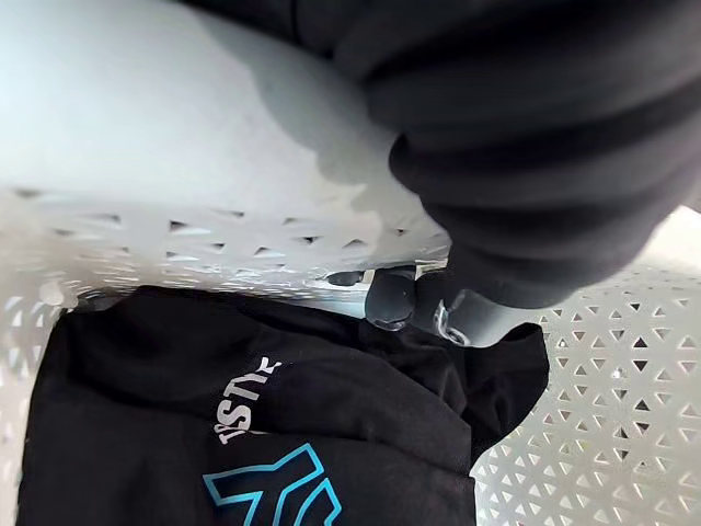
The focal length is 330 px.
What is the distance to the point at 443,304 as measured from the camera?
107 millimetres

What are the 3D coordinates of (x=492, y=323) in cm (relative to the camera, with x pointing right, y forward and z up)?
(3.9, 9.5, -1.4)

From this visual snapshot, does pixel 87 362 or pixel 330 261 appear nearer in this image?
pixel 330 261

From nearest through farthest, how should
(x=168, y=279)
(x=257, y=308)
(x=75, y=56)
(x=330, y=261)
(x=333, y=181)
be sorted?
(x=75, y=56), (x=333, y=181), (x=330, y=261), (x=168, y=279), (x=257, y=308)

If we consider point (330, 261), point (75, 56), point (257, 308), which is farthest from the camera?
point (257, 308)

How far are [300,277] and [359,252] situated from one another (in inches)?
2.07

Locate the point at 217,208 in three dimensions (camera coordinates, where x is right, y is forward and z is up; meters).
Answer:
(-0.029, 0.067, 0.014)

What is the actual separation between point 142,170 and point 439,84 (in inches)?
1.90

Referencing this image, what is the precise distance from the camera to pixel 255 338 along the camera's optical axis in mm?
194

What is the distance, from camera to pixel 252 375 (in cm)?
18.8

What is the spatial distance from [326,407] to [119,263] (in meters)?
0.127

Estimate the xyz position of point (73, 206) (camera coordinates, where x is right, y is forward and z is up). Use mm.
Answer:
(-58, 67, 14)

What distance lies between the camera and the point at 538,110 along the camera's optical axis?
40mm

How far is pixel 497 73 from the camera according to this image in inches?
1.53

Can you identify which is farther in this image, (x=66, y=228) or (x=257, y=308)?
(x=257, y=308)

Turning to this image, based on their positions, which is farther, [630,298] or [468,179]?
[630,298]

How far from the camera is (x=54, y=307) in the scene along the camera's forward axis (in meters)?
0.153

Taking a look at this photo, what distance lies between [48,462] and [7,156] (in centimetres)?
15.6

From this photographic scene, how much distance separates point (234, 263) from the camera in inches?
4.69

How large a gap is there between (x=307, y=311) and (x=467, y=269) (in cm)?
14.7

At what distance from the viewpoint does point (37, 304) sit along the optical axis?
0.459 feet

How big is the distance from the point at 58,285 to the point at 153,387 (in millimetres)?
65

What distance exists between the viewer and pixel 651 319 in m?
0.155
